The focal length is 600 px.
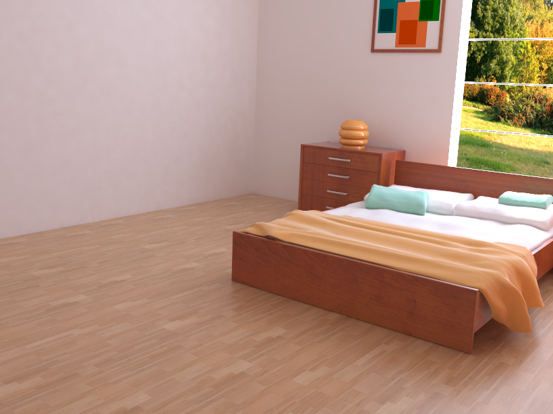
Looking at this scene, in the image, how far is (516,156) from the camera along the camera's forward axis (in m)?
6.52

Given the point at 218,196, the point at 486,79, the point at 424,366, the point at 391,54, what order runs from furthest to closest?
1. the point at 486,79
2. the point at 218,196
3. the point at 391,54
4. the point at 424,366

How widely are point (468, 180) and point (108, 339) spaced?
9.87 feet

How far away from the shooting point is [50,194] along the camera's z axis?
4427 millimetres

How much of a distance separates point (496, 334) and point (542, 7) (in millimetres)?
4585

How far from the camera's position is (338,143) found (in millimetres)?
5448

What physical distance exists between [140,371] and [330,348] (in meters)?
0.82

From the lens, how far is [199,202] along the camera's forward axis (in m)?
5.66

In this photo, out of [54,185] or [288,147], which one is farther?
[288,147]

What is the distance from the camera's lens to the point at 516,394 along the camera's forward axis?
7.56ft

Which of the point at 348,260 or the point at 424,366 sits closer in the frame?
the point at 424,366

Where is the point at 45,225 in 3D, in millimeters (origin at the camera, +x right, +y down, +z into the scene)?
(-1700, 139, 4437)

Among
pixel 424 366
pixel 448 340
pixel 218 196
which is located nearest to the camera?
pixel 424 366

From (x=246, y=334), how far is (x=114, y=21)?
2.96 m

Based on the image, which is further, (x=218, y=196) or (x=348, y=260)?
(x=218, y=196)

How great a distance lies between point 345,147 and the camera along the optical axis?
16.7 ft

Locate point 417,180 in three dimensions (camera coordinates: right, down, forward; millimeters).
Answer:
(1135, -212, 4804)

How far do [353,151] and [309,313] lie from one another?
2.21 m

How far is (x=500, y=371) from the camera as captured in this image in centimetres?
248

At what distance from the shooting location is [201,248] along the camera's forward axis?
4126mm

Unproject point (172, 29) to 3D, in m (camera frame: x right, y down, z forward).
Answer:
(-0.88, -1.51, 5.08)

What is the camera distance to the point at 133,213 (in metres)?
5.06

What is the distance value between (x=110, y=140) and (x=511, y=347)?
3356mm
